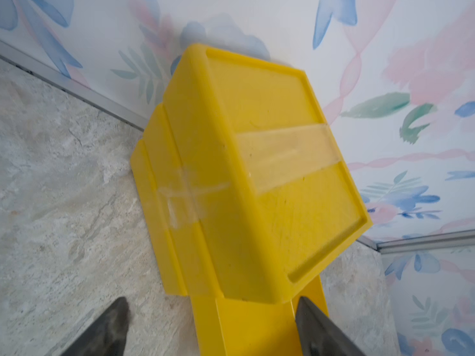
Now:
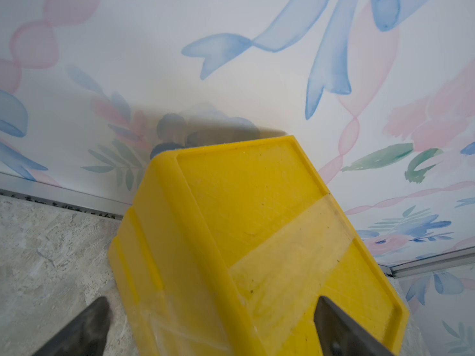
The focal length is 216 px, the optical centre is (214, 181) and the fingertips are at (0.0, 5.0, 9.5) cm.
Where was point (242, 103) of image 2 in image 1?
[258, 21]
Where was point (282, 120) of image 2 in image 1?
[292, 51]
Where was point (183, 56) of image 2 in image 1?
out of view
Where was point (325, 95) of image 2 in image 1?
[333, 24]
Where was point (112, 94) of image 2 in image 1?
out of view
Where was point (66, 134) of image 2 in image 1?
[103, 30]
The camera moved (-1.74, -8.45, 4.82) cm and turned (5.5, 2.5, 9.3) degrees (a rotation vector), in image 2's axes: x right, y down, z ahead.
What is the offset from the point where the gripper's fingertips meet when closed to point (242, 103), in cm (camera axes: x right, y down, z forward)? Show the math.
Match in image 1: (258, 21)
Lens distortion: small, but non-square pixels can throw off triangulation
Depth ≈ 23.4 cm
Right of the camera ≈ 3.0 cm
Down from the camera ≈ -8.0 cm
From the fingertips = (right, down, depth) - fingertips = (3.0, -8.0, 23.4) - (0.0, 5.0, 9.5) = (3.0, -13.0, 13.9) cm
Between the fingers? no
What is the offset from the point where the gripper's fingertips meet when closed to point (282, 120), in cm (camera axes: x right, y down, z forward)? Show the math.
Match in image 1: (292, 51)
Lens distortion: small
Corrected for the turn = (292, 51) rotated by (-5.5, -2.5, -9.3) degrees = (259, 70)
Shift in y = 70 - 120 = -50 px
Pixels from centre = 70 - 181 = -111 px
Depth = (focal length * move down - pixels from centre * move ahead) / shift = (216 * (-8.45) - (-111) * 4.82) / (-50) = (-1825.2 - (-535.02)) / (-50) = -1290.18 / (-50) = 25.8 cm
Right of the camera ≈ 8.1 cm
Down from the camera ≈ -6.8 cm
From the fingertips = (right, down, depth) - fingertips = (8.1, -6.8, 25.8) - (0.0, 5.0, 9.5) = (8.1, -11.8, 16.3) cm
Between the fingers? no
